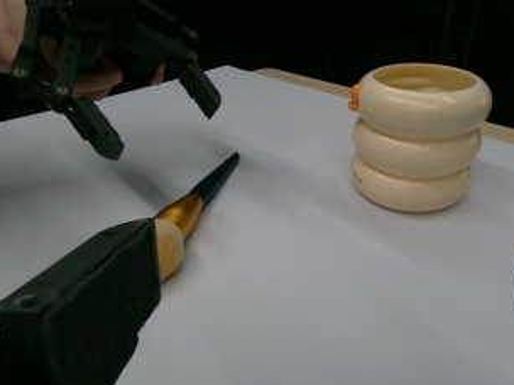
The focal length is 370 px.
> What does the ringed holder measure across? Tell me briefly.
roughly 9.5 cm
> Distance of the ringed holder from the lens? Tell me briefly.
About 26.6 cm.
